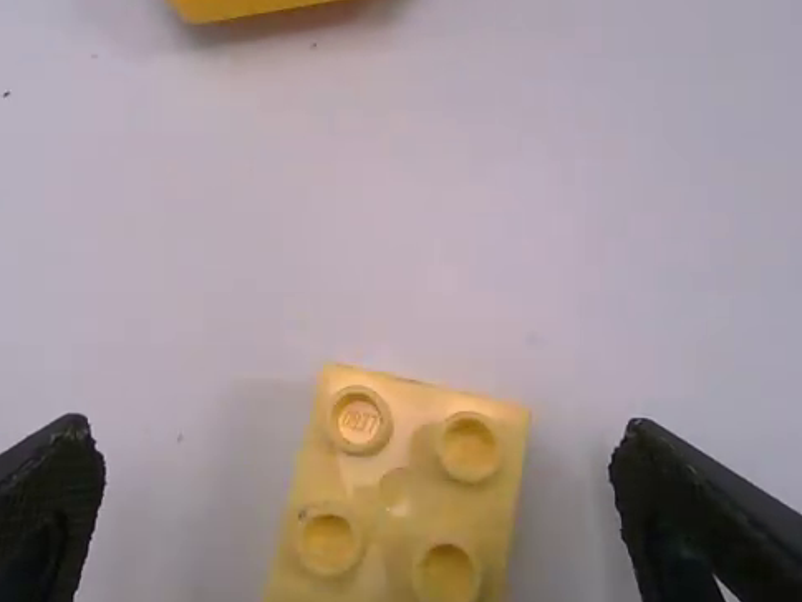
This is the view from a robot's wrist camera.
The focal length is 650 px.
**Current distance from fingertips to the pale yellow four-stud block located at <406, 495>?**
10 mm

